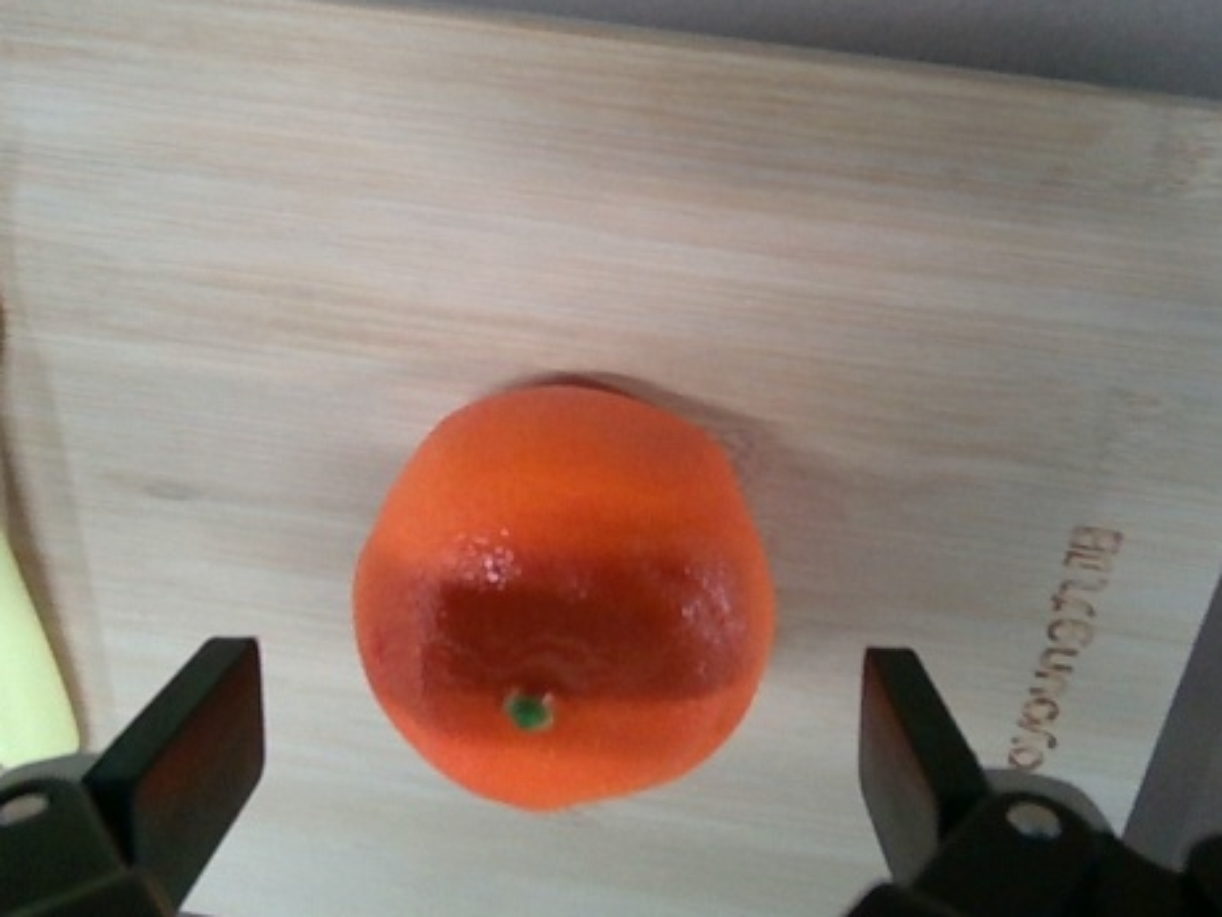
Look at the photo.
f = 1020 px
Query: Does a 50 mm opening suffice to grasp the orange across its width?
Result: no
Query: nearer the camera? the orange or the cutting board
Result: orange
